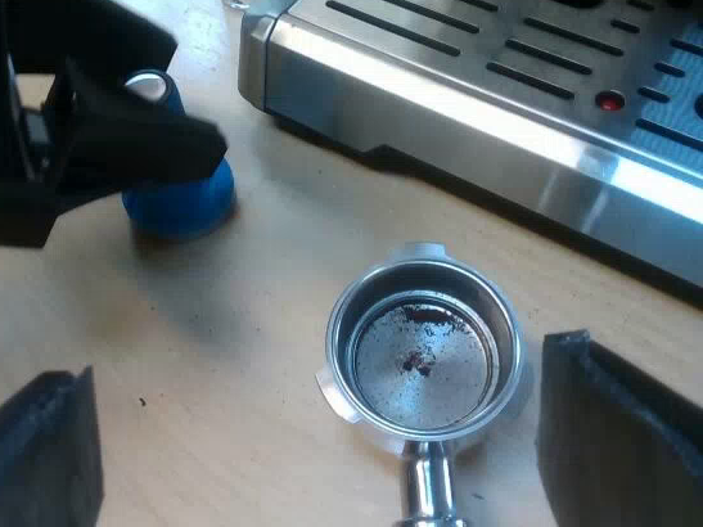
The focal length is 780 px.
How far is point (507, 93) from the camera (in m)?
0.31
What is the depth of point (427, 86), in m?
0.32
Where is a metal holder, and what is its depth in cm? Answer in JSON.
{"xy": [423, 347], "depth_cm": 25.9}
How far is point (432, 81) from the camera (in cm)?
31.6
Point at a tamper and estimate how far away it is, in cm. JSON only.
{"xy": [183, 193], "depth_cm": 33.3}
